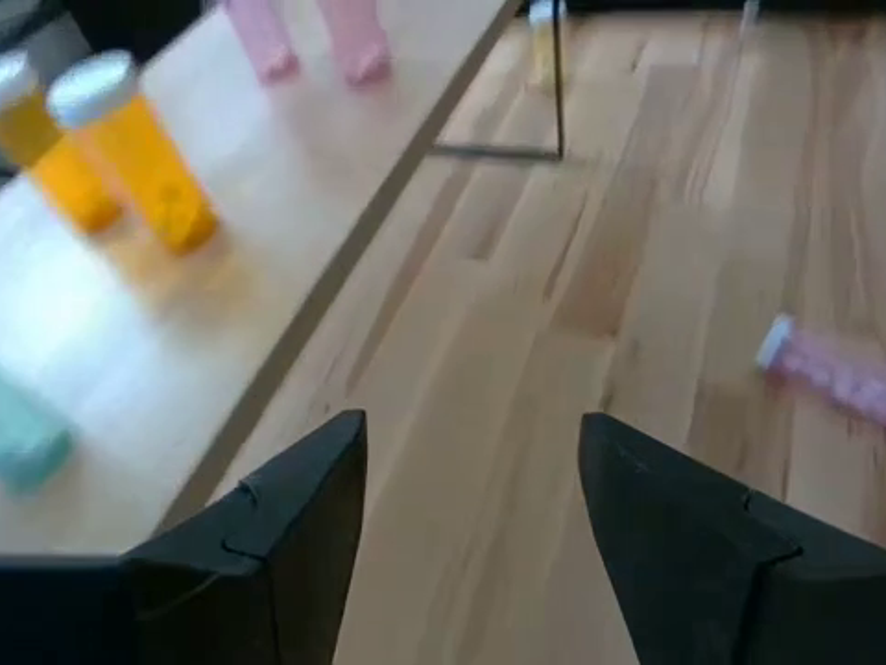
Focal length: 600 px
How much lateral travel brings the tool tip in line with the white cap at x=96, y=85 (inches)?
left by 4.3 in
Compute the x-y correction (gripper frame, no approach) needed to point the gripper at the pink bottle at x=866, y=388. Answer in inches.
right by 7.4 in / down by 2.3 in
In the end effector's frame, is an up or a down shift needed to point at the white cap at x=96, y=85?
up
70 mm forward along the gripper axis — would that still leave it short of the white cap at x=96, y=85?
yes
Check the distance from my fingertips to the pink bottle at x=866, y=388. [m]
approx. 0.249 m
